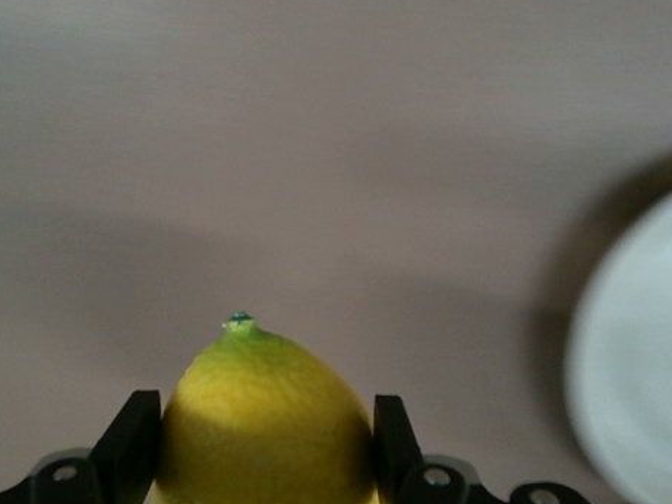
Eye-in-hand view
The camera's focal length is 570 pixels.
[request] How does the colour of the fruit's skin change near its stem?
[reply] The skin turns from yellow to green near the stem.
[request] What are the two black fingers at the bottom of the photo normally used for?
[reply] Gripping and holding objects
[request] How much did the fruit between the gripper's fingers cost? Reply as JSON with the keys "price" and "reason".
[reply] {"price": null, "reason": "The photo doesn't show what the fruit cost."}
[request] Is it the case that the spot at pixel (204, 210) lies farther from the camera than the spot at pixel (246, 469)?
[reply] yes
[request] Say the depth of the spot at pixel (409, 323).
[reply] Estimated at 11.4 in.
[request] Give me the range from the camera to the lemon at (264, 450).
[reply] It's 5.1 in away.
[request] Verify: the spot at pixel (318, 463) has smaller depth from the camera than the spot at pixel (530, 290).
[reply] yes
